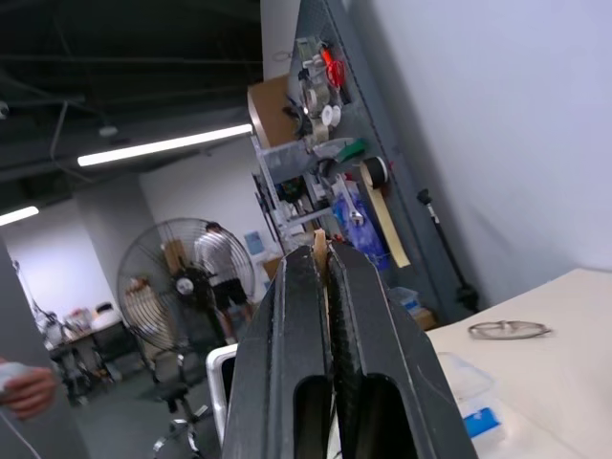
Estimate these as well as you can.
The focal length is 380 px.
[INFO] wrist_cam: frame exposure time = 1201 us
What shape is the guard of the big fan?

The fan's guard is round.

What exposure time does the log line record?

The log line records an exposure time of 1201 us.

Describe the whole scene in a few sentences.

This is a tilted view of a workshop-like room, with dark gripper jaws pointing up from the bottom edge. On the right are a pale tabletop and a white wall, next to a grey board hung with tapes and tools. To the left, a large fan stands in front of a person, with a cluttered table and chairs further back under strip lights.

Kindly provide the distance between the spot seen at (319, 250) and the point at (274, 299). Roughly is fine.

22 millimetres

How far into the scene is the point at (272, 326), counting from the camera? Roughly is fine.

68 millimetres

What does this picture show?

It shows a tilted view past a dark gripper into a workspace with a light tabletop, a board of tools and tapes, and a large standing fan.

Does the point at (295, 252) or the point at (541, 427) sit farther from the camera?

The point at (541, 427)

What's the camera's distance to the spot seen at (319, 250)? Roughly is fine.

91 millimetres

